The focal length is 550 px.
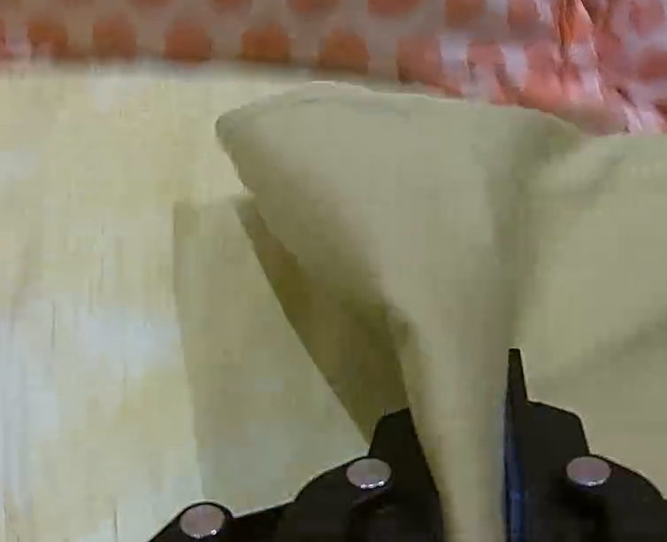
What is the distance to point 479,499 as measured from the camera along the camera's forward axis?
0.258ft

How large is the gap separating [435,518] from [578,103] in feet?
1.018

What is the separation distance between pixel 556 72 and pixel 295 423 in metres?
0.283

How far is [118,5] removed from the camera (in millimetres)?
251

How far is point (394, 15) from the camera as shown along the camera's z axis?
27.6 centimetres

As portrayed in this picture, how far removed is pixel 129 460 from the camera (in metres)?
0.151

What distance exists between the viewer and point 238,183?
0.761 ft

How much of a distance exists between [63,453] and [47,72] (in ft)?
0.704

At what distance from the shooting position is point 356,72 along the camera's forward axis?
11.72 inches

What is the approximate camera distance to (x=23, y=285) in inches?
7.15

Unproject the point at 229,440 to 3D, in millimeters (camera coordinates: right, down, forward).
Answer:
(-34, 52, 161)

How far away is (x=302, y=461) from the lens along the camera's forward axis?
157mm

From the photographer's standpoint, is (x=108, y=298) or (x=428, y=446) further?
(x=108, y=298)

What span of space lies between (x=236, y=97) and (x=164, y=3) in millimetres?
67

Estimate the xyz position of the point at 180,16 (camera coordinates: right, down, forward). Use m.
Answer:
(-0.089, -0.130, 0.261)

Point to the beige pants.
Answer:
(659, 276)

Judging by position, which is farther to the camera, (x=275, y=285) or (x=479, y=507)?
(x=275, y=285)

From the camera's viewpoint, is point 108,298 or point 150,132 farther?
point 150,132
